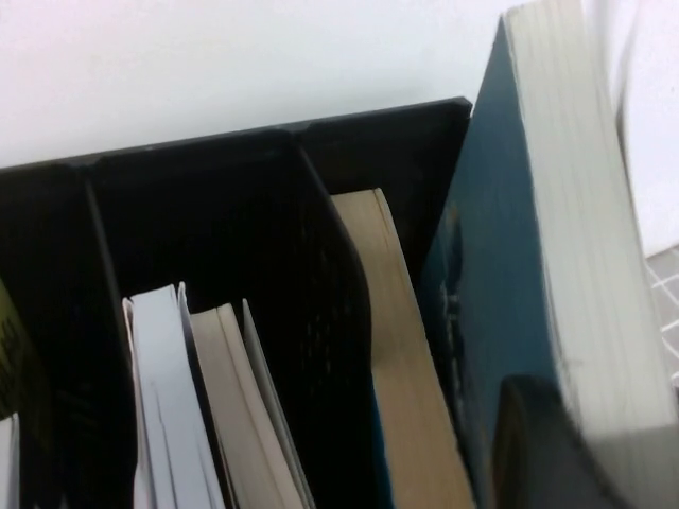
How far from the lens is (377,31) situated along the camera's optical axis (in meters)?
0.338

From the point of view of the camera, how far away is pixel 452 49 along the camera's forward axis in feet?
1.184

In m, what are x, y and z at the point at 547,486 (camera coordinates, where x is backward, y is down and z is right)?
(-0.076, 0.026, 0.025)

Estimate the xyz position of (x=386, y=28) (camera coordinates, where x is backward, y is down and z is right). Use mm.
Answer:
(-339, -124, 27)

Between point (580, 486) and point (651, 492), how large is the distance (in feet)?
0.109

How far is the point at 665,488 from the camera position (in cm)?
9.8

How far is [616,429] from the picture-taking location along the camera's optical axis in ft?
0.326

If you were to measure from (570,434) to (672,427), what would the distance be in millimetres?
20

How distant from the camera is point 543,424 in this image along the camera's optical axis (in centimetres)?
9.1

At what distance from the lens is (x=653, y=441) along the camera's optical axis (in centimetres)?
10.0

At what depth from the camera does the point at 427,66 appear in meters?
0.362

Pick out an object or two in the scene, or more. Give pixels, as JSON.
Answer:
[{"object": "book", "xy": [562, 211]}]

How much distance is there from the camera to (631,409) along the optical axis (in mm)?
100
